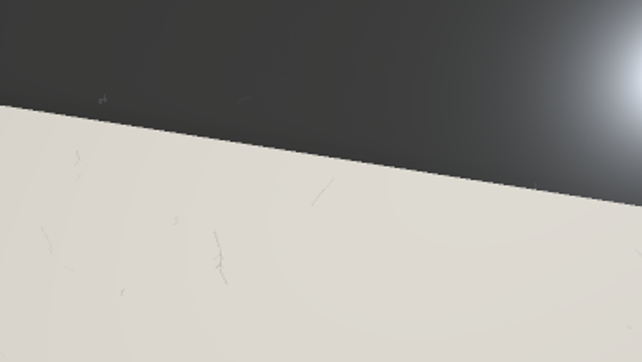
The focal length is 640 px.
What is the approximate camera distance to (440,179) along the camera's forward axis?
0.207 m

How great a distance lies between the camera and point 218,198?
207 millimetres

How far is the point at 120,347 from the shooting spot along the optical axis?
20.5 cm

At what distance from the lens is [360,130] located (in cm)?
21.0

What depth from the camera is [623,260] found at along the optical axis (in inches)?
8.09

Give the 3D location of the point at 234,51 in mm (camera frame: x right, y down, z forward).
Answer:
(-28, -42, 211)

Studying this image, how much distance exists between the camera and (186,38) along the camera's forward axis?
0.211 m

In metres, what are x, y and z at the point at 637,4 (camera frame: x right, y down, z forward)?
(0.102, -0.057, 0.211)

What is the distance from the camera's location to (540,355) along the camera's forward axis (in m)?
0.205

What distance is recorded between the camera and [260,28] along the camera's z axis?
0.211 m

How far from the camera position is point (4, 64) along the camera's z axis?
0.211 m

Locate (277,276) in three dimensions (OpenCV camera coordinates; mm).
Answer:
(-14, 31, 206)
